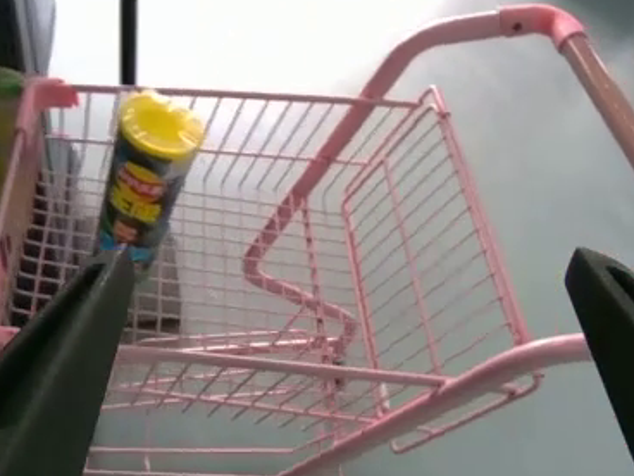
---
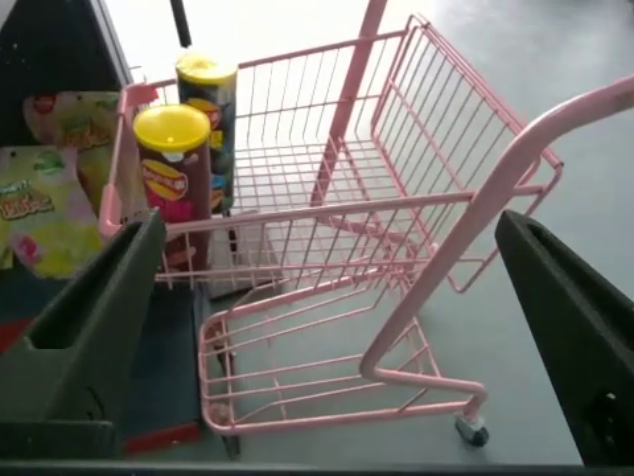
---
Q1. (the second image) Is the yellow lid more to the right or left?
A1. left

